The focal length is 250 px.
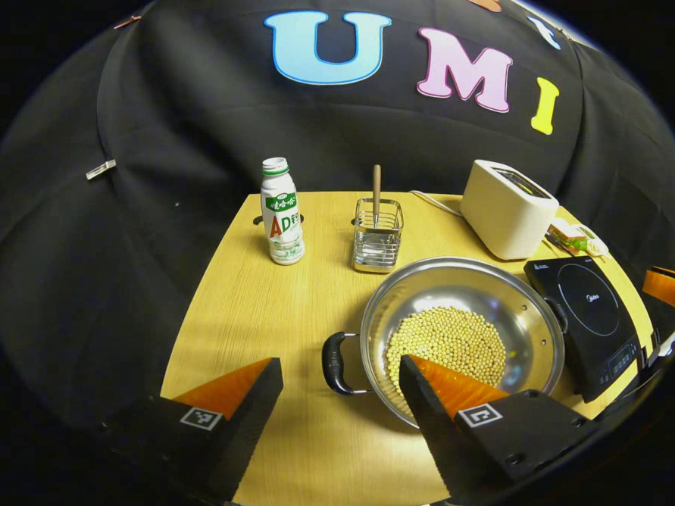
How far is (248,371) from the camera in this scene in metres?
0.12

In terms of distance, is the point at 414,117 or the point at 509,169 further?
the point at 414,117

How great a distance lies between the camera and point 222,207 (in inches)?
26.36

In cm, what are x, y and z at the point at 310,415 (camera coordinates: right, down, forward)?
(-3.2, 21.1, 22.0)

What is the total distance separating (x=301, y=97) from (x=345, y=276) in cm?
53.3

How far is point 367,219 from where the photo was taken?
1.395ft

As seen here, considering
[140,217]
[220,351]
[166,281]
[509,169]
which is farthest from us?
[166,281]

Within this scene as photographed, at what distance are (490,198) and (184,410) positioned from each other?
0.57 meters

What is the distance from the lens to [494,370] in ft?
0.78

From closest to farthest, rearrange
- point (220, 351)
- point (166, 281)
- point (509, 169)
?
point (220, 351)
point (509, 169)
point (166, 281)

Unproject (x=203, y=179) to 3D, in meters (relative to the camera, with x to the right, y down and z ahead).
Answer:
(-0.385, -0.236, 0.599)

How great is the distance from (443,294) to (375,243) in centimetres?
13.6

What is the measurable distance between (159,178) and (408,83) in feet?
2.52

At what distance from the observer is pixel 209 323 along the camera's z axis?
1.013ft

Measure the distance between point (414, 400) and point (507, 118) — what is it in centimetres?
92.6

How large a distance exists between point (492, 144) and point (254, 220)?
2.611ft

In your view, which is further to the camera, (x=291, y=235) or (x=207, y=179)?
(x=207, y=179)

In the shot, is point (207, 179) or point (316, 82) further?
point (207, 179)

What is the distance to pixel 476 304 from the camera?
0.32 meters

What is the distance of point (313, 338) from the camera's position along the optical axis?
1.010ft

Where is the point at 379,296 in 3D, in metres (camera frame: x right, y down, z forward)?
(0.048, 0.058, 0.280)

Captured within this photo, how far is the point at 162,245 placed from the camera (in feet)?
2.11

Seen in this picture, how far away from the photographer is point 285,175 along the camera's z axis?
0.33 m
